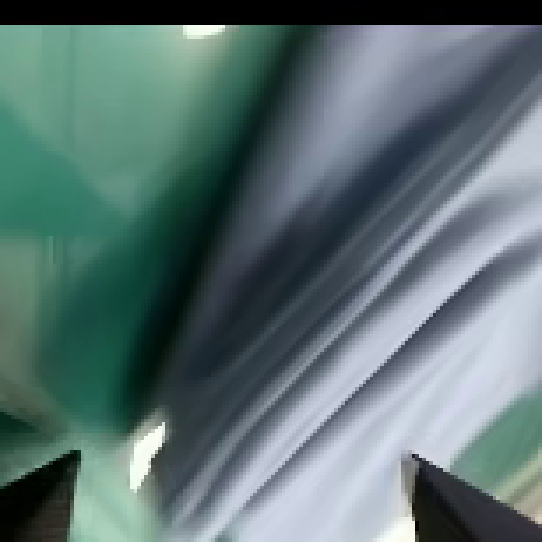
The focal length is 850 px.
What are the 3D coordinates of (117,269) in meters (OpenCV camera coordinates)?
(-0.025, 0.000, 0.139)

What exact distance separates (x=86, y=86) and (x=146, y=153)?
16 millimetres

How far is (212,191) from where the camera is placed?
14.4 cm

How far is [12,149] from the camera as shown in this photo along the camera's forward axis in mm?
115

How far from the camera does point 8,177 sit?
0.117 m

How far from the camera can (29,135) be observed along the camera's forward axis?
116 millimetres

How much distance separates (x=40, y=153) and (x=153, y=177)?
0.021 m

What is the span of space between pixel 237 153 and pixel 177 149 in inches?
0.50

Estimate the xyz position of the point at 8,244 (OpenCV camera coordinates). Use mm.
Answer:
(-38, -4, 122)

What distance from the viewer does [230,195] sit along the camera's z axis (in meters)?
0.147

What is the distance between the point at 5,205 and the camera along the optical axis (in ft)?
0.390

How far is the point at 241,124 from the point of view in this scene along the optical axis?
5.52 inches

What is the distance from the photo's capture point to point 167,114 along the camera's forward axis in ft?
0.424

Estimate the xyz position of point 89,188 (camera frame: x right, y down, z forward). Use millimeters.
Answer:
(-27, -12, 127)

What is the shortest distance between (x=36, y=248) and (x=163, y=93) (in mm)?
30

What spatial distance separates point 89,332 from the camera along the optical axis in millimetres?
142
